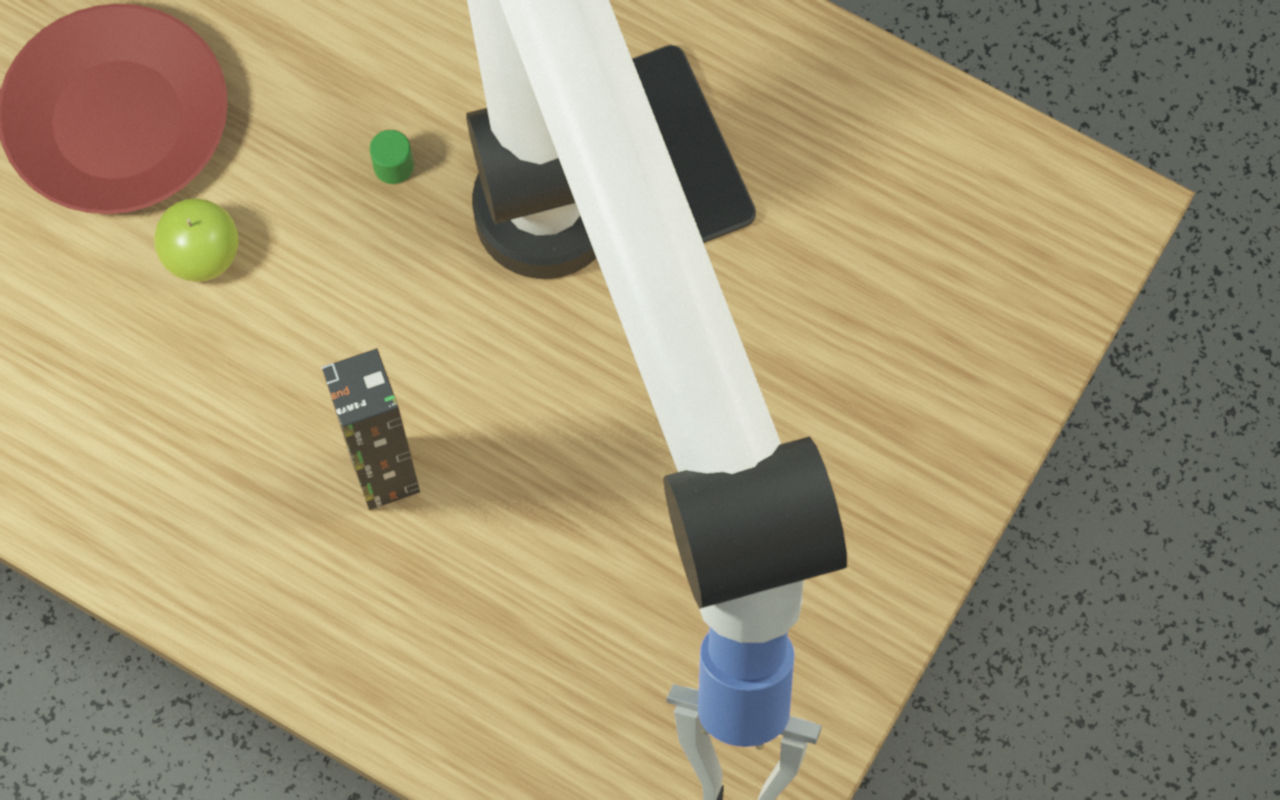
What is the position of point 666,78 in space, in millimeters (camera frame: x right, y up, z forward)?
(20, 238, 2104)

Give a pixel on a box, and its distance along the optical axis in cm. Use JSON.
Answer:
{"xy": [372, 428], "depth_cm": 184.9}

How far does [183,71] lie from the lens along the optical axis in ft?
6.902

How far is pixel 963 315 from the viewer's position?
205.3cm

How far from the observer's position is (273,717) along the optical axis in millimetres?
1959

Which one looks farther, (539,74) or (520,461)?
(520,461)

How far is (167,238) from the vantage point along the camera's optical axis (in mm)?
2018

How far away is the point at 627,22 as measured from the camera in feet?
6.981

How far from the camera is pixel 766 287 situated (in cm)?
206.0

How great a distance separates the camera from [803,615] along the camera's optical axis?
6.500 feet

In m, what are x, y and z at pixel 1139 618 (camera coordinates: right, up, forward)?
(0.458, -0.200, 2.610)

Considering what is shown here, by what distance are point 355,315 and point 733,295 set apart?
0.897 feet

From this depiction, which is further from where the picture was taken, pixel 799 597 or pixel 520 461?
pixel 520 461

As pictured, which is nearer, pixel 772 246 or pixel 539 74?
pixel 539 74

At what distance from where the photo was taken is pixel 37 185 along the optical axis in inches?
81.09

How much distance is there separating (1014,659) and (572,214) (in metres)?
0.788

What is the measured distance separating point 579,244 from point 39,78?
0.424 meters

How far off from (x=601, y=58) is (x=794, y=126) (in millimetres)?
473
